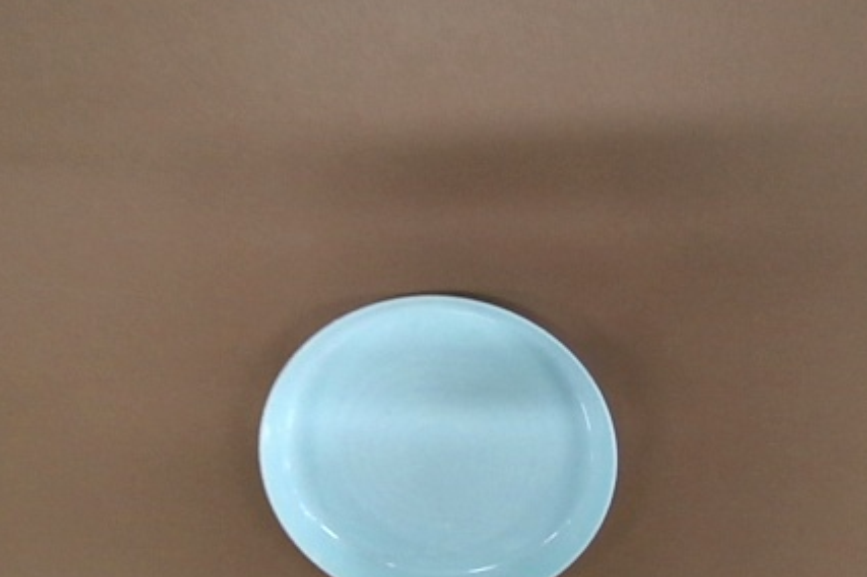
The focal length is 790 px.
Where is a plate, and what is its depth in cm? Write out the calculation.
Pixel: (437, 439)
Endpoints: (260, 453), (616, 453)
Span in the image = 616 − 260 = 356 px
Real span ≈ 18.7 cm
Depth = focal length × real span ÷ span in the image = 790 × 18.7 ÷ 356 = 41.5 cm
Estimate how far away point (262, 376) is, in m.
0.414
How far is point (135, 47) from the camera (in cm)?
35.7
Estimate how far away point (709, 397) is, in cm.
39.9
